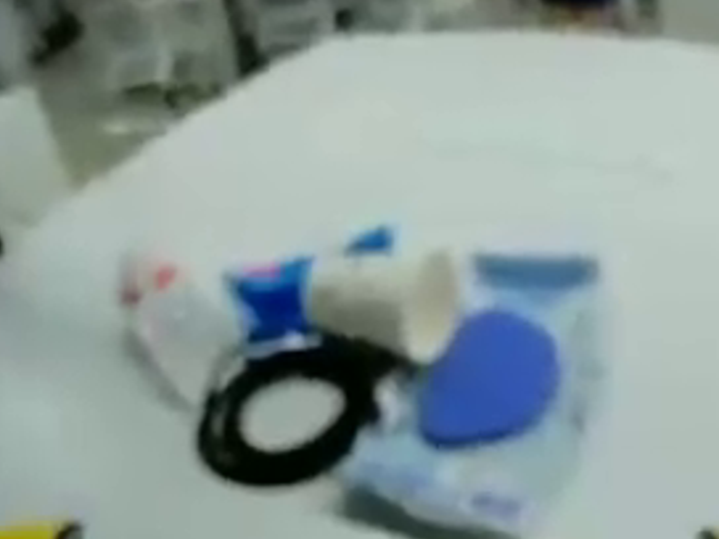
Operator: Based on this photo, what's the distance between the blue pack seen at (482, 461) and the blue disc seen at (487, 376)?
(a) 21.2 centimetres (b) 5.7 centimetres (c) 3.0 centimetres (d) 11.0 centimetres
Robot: b
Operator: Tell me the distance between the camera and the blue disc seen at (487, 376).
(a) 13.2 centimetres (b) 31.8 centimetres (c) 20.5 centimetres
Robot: b
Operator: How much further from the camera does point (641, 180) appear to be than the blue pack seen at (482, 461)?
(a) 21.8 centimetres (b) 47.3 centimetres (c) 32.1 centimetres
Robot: a
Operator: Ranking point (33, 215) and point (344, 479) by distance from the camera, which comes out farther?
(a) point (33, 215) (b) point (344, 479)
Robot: a
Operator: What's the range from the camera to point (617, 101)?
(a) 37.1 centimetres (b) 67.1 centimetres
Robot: b
